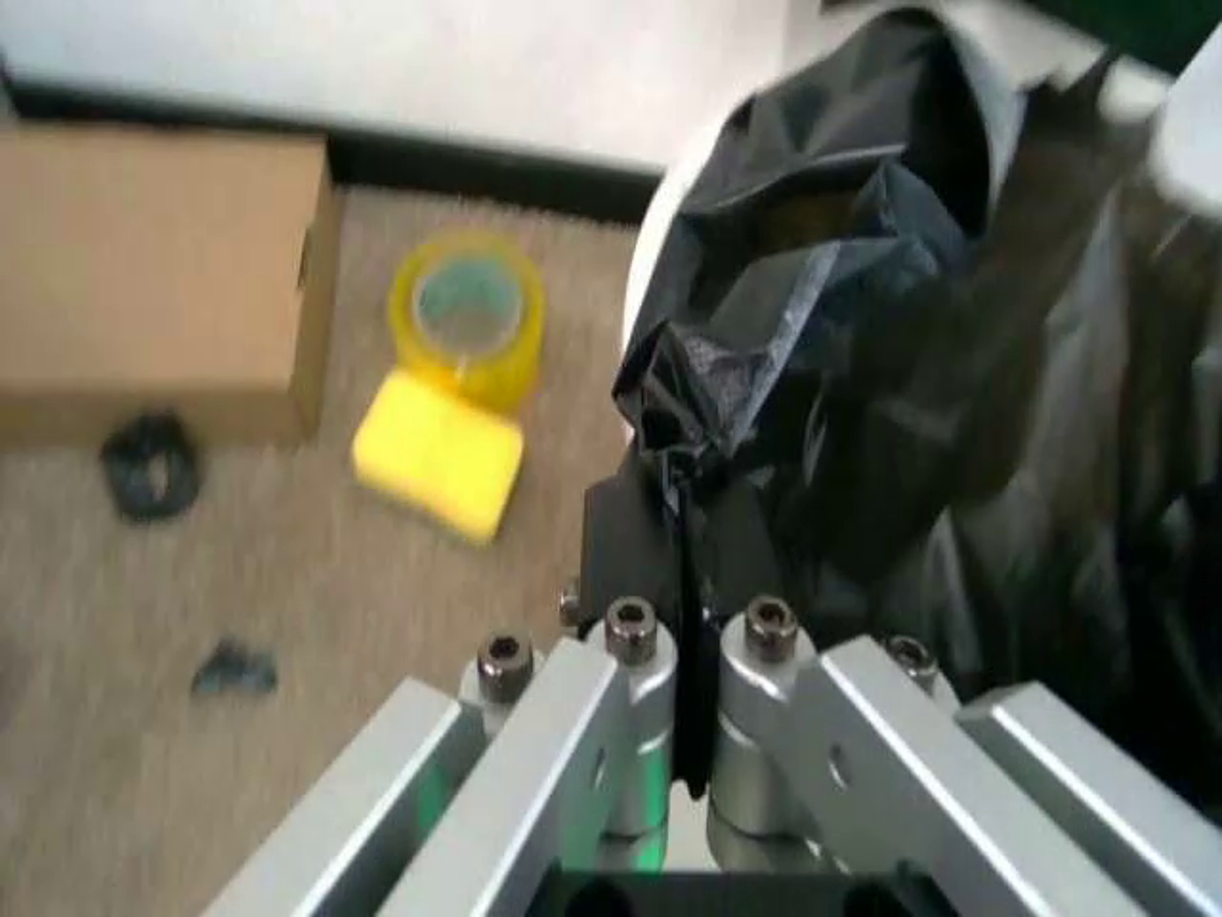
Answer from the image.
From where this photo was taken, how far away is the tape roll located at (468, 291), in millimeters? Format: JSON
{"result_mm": 522}
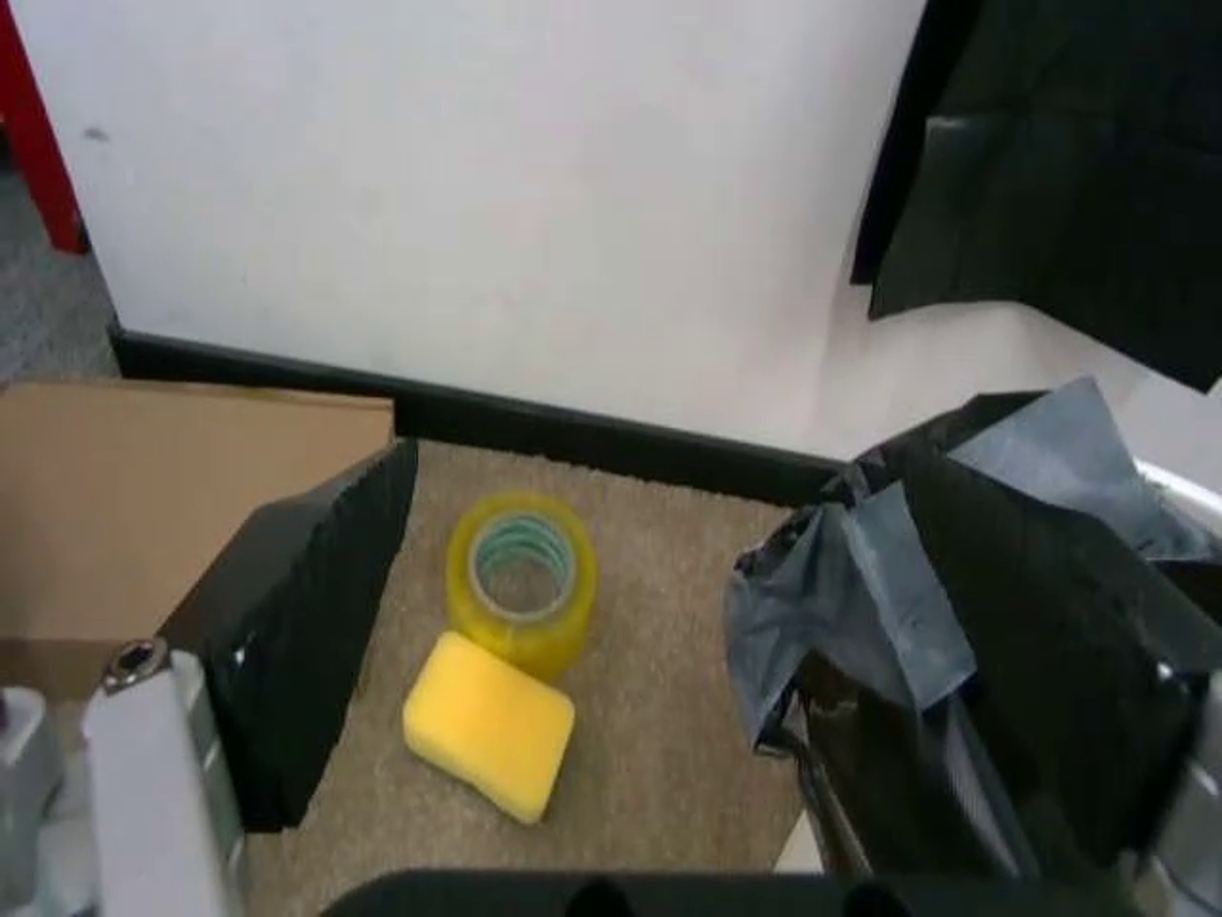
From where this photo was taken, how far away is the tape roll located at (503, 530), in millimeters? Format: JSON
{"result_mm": 528}
